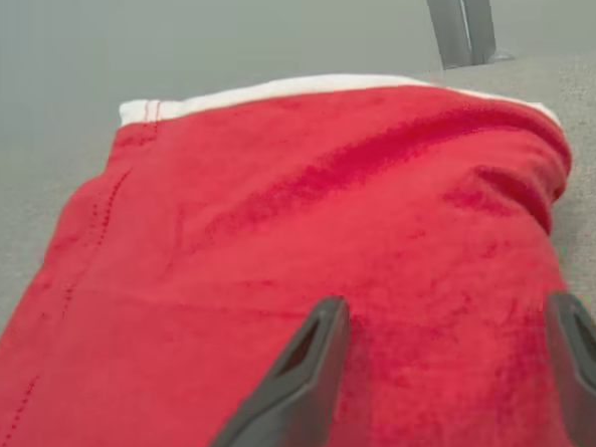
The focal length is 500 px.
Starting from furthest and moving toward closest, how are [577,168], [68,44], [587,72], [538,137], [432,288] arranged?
[68,44], [587,72], [577,168], [538,137], [432,288]

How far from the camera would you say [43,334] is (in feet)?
0.52

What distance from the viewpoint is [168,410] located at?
0.404 feet

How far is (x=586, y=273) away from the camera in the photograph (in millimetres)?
151

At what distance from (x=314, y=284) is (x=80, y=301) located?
0.235ft

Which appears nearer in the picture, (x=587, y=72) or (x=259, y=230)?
(x=259, y=230)

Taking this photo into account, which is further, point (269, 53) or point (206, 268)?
point (269, 53)

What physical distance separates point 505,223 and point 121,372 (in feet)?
0.34

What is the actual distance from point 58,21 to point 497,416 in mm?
844

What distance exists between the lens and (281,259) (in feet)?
0.45

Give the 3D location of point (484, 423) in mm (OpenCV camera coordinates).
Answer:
(37, 41, 92)

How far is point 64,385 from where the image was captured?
5.56 inches

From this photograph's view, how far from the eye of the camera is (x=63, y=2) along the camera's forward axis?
30.47 inches

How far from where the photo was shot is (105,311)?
0.15 metres

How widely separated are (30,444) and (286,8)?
2.071 ft

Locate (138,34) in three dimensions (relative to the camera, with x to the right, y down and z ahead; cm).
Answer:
(-21.1, -25.8, 78.2)

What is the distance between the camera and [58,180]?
1.331 ft
